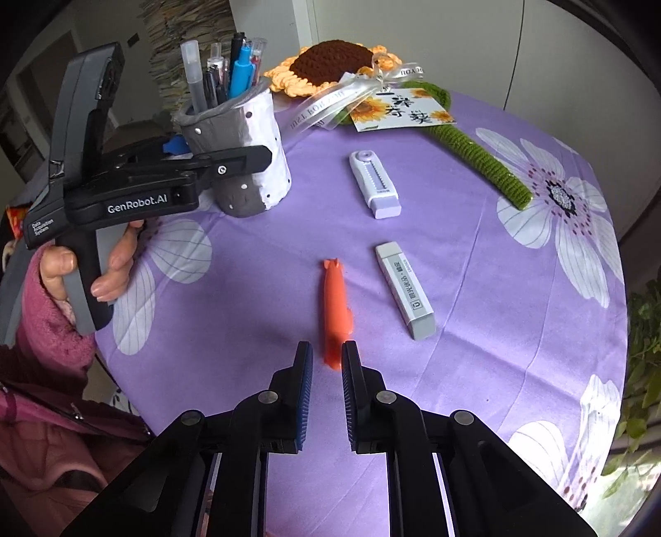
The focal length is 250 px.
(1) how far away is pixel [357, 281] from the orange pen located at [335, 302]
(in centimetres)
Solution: 2.4 cm
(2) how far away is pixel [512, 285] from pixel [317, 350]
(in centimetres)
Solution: 14.6 cm
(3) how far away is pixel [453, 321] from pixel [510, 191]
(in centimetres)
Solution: 14.4 cm
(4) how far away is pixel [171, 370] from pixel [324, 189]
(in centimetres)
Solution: 18.6 cm
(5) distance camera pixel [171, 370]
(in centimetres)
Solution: 14.5 cm
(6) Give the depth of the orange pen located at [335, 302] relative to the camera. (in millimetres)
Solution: 150 mm
